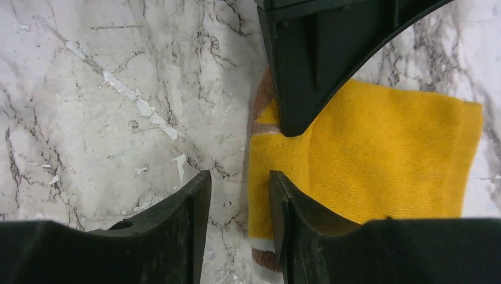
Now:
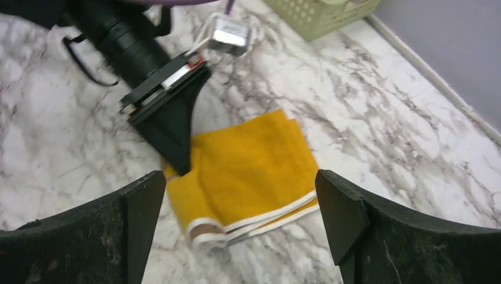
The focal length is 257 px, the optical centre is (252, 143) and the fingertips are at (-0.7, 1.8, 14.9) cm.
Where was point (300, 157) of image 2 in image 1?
[450, 189]
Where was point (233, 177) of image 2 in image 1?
[349, 171]
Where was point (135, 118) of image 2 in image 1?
[286, 5]
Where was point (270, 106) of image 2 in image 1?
[442, 77]
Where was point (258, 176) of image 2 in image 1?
[382, 185]
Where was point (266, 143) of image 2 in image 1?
[418, 142]
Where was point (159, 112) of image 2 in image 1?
[328, 14]
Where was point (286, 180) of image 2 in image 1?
[414, 212]
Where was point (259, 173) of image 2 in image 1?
[386, 182]
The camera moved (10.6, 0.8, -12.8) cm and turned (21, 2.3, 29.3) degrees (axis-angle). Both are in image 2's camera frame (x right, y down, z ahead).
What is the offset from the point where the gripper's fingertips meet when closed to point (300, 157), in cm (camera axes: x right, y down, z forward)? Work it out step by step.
In image 1: (450, 189)
Lens distortion: small
Without the rotation = (450, 189) rotated by (-21, -2.3, -29.3) degrees = (466, 178)
Shift in x = 466 - 300 = 166 px
Pixels from centre = 466 - 252 = 214 px
Depth = (focal length * move right - pixels from centre * move ahead) / shift = (257 * 10.6 - 214 * (-12.8)) / 166 = (2724.2 - (-2739.2)) / 166 = 5463.4 / 166 = 32.9 cm
Right of the camera = (x - centre x) * depth / focal length = (300 - 252) * 32.9 / 257 = 6.1 cm
Down from the camera = (y - centre y) * depth / focal length = (157 - 143) * 32.9 / 257 = 1.8 cm
From the fingertips = (right, down, depth) - fingertips = (6.1, 1.8, 32.9) - (-0.7, 1.8, 14.9) = (6.8, 0.0, 18.0) cm
Is that point where the fingertips would close? no
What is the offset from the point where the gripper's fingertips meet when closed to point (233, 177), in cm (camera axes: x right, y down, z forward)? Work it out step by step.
In image 1: (349, 171)
Lens distortion: small
Without the rotation = (349, 171) rotated by (-21, -2.3, -29.3) degrees = (370, 214)
Shift in x = 370 - 233 = 137 px
Pixels from centre = 370 - 252 = 118 px
Depth = (focal length * move right - pixels from centre * move ahead) / shift = (257 * 10.6 - 118 * (-12.8)) / 137 = (2724.2 - (-1510.4)) / 137 = 4234.6 / 137 = 30.9 cm
Right of the camera = (x - centre x) * depth / focal length = (233 - 252) * 30.9 / 257 = -2.3 cm
Down from the camera = (y - centre y) * depth / focal length = (177 - 143) * 30.9 / 257 = 4.1 cm
From the fingertips = (right, down, depth) - fingertips = (-2.3, 4.1, 30.9) - (-0.7, 1.8, 14.9) = (-1.6, 2.3, 16.0) cm
Is that point where the fingertips would close? no
